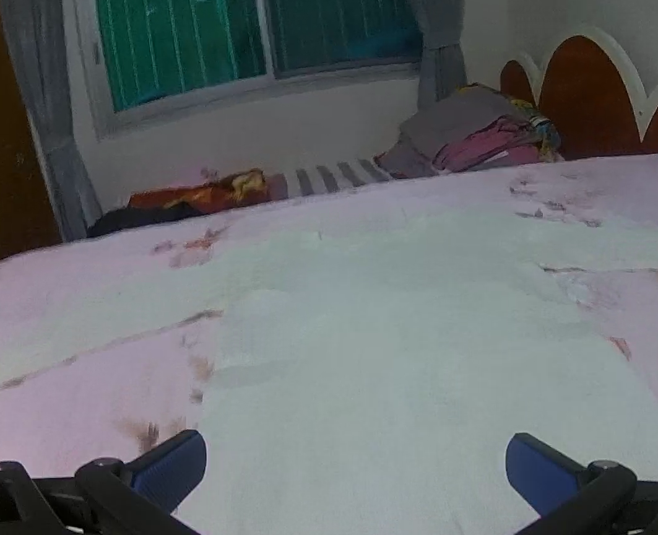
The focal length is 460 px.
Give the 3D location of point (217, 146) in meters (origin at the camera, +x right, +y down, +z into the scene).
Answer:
(-0.533, -0.586, 2.119)

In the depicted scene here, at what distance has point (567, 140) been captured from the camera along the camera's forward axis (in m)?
1.641

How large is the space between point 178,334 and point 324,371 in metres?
0.180

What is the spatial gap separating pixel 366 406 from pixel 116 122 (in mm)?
2144

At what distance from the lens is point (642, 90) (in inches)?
46.53

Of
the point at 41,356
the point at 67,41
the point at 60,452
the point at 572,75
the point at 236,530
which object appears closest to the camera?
the point at 236,530

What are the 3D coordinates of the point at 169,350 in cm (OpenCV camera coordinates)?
(-16.5, 8.1, 44.9)

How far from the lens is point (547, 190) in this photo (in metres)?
0.736

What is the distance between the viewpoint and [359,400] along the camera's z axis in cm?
34.5

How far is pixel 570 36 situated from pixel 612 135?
0.448 metres

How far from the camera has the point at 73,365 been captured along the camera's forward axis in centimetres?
44.3

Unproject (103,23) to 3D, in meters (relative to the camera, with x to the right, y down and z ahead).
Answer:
(-1.097, -1.210, 1.820)

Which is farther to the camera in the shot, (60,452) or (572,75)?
(572,75)

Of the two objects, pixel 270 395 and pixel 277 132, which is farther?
pixel 277 132

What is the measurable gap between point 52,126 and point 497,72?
85.17 inches

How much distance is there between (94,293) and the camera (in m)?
0.598

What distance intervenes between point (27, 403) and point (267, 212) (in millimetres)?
511

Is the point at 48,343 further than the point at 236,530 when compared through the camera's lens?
Yes

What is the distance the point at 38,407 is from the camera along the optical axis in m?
0.383

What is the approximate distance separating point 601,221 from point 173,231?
695mm

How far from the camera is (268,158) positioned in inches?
85.86

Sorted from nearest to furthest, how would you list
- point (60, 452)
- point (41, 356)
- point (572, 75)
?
point (60, 452) → point (41, 356) → point (572, 75)

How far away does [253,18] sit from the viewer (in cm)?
195.0
